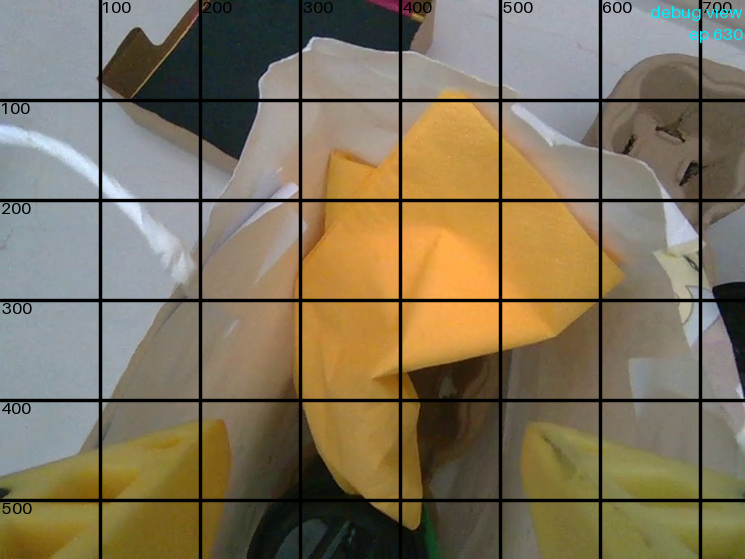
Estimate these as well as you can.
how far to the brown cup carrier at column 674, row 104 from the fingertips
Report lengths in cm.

35.4 cm from the fingertips.

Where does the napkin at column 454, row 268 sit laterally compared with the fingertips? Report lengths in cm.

Approximately 2.6 cm right.

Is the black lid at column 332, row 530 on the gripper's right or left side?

Left, I think.

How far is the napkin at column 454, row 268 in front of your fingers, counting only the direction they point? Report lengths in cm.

Roughly 7.1 cm.

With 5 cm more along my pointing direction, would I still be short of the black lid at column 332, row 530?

yes

